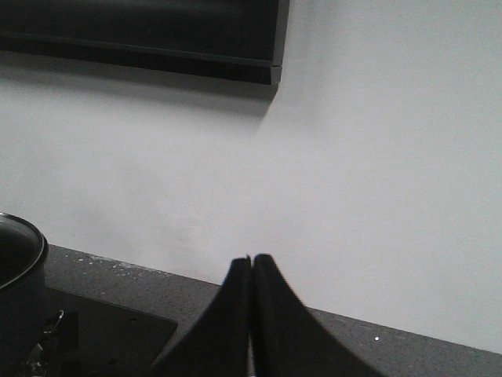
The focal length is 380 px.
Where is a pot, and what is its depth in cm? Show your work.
Position in the image: (23, 245)
Opposite edges: (23, 220), (23, 356)
Size in the image = 356 - 220 = 136 px
True size ≈ 12.6 cm
Depth = focal length × true size / size in the image = 380 × 12.6 / 136 = 35.2 cm
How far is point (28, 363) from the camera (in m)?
0.38
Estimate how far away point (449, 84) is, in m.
0.42
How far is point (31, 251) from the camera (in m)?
0.35
